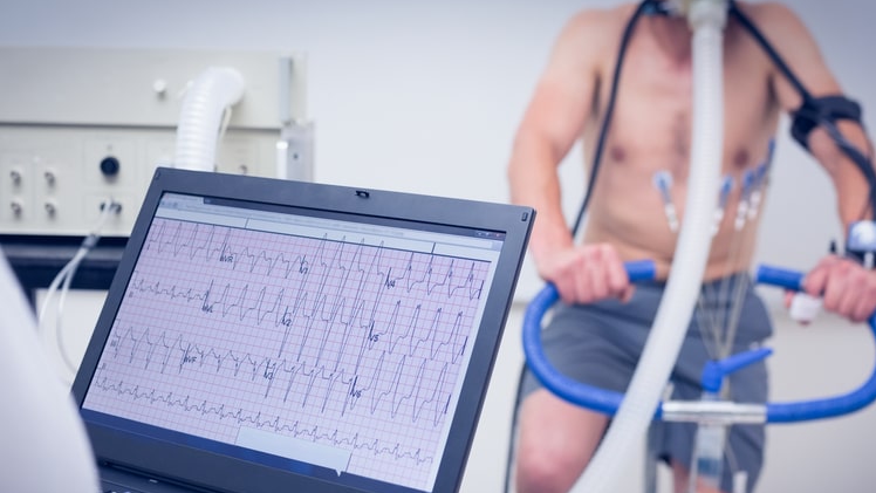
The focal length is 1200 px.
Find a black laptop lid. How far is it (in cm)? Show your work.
Pixel: (302, 344)
Edge pixels: (88, 351), (499, 337)
Size in the image = sqrt((499 - 88)**2 + (351 - 337)**2) = 411 px
True size ~ 36.2 cm
Depth = focal length * true size / size in the image = 1200 * 36.2 / 411 = 105.7 cm
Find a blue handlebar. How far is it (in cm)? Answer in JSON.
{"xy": [775, 409], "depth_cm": 165.7}
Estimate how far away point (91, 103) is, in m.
1.71
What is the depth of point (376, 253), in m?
1.06
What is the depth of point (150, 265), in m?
1.13
